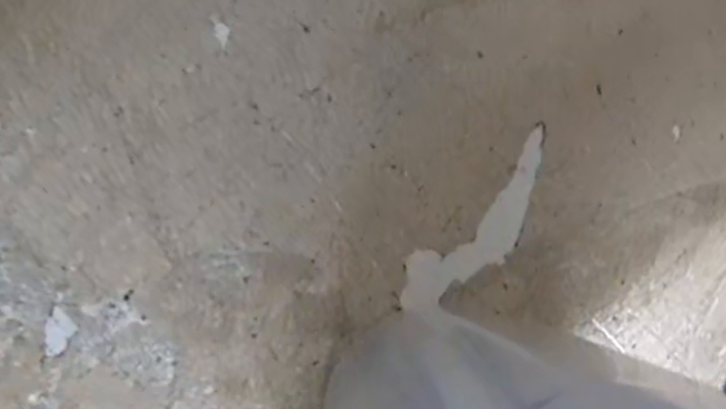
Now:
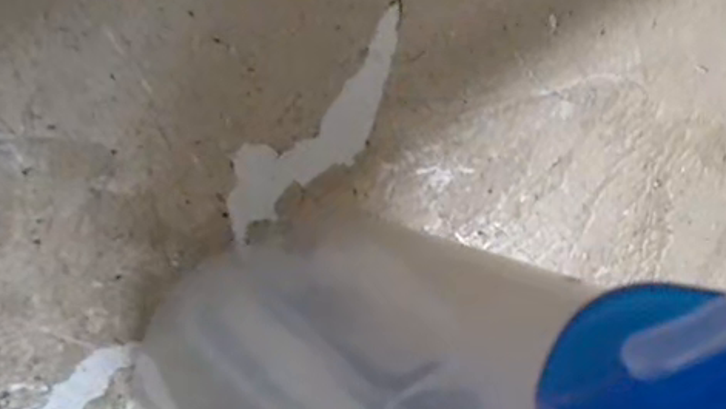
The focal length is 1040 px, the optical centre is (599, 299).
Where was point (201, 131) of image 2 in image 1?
[381, 242]
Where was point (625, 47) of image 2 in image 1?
out of view
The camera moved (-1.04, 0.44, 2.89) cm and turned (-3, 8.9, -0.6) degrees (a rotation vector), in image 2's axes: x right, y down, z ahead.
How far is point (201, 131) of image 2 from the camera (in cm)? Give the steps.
In image 1: (381, 242)
Lens distortion: small, but non-square pixels can throw off triangulation
Estimated depth ≈ 19.3 cm
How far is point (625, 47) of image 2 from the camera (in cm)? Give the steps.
In image 1: out of view, so can't triangulate
Estimated depth ≈ 24.4 cm
